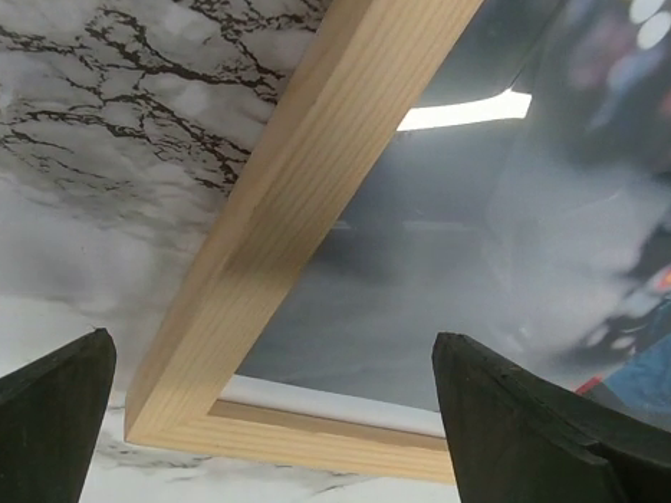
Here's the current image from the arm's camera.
<question>What's the range from the camera to the spot at pixel (51, 401) in millimeters? Number only.</question>
<answer>104</answer>
<question>What distance is the spot at pixel (141, 171) from the camera at in millimeters? Number only.</question>
<answer>136</answer>
<question>Estimate the distance that separates the spot at pixel (213, 265) and the spot at pixel (51, 401). (Unit: millimeters) Number only.</question>
<answer>51</answer>
<question>The spot at pixel (473, 449) and the spot at pixel (137, 418): which is further from the camera?</question>
<answer>spot at pixel (137, 418)</answer>
